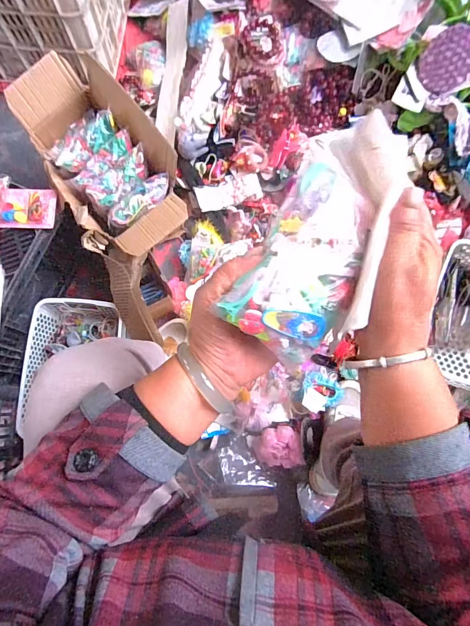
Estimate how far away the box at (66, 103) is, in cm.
68.9
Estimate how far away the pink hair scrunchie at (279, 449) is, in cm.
75.8
